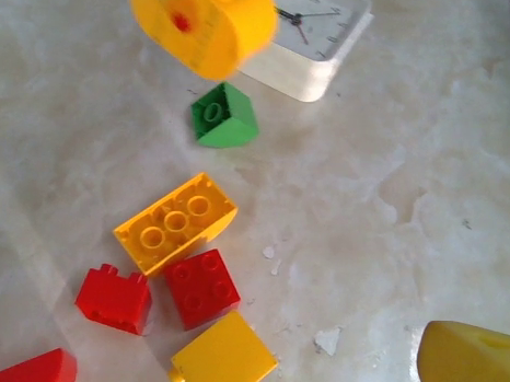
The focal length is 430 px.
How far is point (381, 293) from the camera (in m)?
0.243
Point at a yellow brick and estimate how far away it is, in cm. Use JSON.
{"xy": [225, 360], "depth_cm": 19.4}
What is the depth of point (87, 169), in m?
0.281
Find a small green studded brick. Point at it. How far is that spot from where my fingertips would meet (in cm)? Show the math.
Where the fingertips would meet: at (204, 341), depth ≈ 9.4 cm
Small green studded brick: at (223, 114), depth ≈ 27.8 cm
Ahead = object depth − fingertip depth = 27.8 − 9.4 = 18.4 cm
Right of the fingertips ≈ 1.4 cm
Down from the fingertips ≈ -7.9 cm
Total distance = √(ahead² + right² + down²) = √(18.4² + 1.4² + (-7.9)²) = 20.1 cm
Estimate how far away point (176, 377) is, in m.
0.194
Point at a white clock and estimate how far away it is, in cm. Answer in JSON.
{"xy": [325, 15], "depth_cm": 31.6}
